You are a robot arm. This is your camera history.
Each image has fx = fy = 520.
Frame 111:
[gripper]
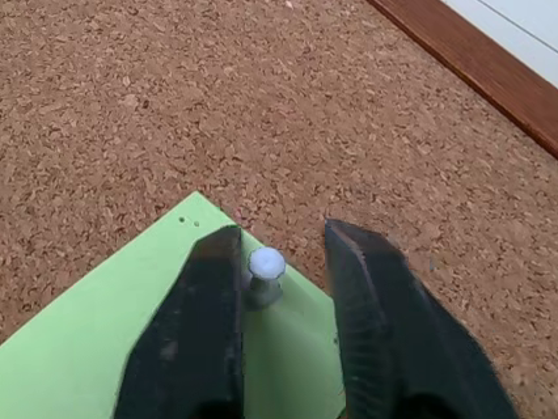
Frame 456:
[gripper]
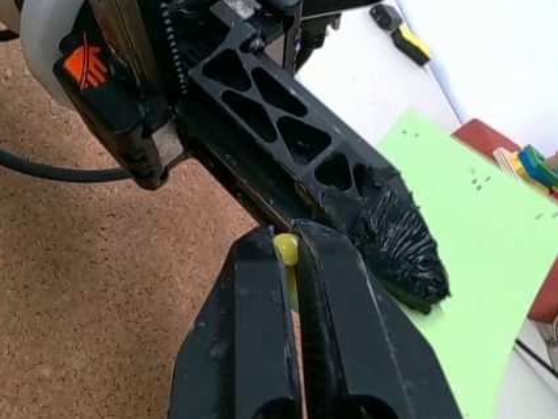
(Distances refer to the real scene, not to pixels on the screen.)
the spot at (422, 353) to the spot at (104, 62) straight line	9.6 centimeters
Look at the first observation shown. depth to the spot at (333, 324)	10.1 centimeters
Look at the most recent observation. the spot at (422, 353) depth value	6.8 centimeters
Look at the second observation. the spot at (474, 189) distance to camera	14.6 centimeters
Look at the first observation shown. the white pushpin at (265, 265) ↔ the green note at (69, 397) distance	4.1 centimeters
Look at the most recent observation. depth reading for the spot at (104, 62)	11.9 centimeters
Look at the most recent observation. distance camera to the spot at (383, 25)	76.5 centimeters
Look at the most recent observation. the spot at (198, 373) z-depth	6.4 centimeters
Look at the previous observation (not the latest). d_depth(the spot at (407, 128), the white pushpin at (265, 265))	4.0 centimeters
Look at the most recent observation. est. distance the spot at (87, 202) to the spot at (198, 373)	18.2 centimeters
